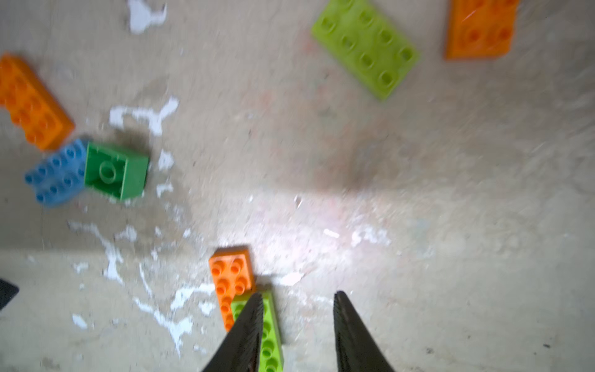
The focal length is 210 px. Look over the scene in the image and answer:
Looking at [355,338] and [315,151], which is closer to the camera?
[355,338]

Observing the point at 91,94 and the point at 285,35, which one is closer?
the point at 285,35

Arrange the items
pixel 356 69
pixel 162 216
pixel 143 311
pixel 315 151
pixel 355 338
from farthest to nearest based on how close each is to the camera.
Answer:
pixel 143 311
pixel 162 216
pixel 315 151
pixel 356 69
pixel 355 338

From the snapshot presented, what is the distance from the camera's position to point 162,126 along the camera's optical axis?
0.539 feet

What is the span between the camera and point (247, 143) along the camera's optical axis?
159mm

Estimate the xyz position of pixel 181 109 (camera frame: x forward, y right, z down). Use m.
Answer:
(0.160, -0.088, -0.054)

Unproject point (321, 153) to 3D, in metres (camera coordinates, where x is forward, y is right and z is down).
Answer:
(0.155, 0.019, -0.022)

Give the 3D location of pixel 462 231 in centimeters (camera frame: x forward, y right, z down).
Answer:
(15.5, 12.3, 3.2)

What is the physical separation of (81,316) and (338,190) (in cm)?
28.2

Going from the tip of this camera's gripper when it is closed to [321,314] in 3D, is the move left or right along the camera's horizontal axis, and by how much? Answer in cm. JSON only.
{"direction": "right", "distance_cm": 2.1}

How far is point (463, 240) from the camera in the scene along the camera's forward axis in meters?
0.16

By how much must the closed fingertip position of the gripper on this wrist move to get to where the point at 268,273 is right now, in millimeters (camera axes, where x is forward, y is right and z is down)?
(83, -24, 20)

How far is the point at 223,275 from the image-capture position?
17.1 centimetres

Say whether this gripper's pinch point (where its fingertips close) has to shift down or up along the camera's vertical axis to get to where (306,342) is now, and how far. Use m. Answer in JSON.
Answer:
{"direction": "down", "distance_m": 0.080}

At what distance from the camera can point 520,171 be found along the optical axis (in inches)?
5.64

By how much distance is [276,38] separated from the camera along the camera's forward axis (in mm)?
144

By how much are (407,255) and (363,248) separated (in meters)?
0.03

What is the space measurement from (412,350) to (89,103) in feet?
1.07

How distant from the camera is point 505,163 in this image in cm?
14.3

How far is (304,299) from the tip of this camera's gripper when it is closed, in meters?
0.09

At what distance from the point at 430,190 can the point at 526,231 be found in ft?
0.24

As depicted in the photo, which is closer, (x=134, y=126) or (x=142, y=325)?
(x=134, y=126)

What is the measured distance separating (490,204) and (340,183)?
0.351 feet

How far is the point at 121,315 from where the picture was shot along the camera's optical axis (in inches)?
8.05

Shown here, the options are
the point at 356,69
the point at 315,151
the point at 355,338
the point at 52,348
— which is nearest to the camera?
the point at 355,338

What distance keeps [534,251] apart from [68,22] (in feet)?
1.25

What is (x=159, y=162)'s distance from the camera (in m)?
0.17
